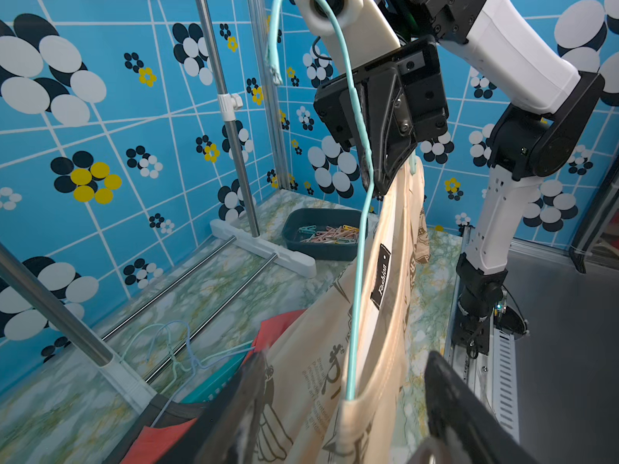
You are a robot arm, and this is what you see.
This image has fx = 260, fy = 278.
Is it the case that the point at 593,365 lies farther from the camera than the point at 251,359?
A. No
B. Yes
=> B
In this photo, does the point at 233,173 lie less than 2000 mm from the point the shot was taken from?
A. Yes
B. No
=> A
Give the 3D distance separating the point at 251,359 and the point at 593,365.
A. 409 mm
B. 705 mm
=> B
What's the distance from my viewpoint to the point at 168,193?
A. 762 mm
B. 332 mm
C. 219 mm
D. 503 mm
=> A
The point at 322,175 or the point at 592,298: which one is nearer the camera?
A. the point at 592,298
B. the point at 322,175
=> A
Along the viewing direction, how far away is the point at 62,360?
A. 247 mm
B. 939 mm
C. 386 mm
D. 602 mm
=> D
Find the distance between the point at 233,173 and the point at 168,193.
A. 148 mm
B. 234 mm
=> B
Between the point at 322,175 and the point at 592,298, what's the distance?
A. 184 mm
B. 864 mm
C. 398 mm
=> B
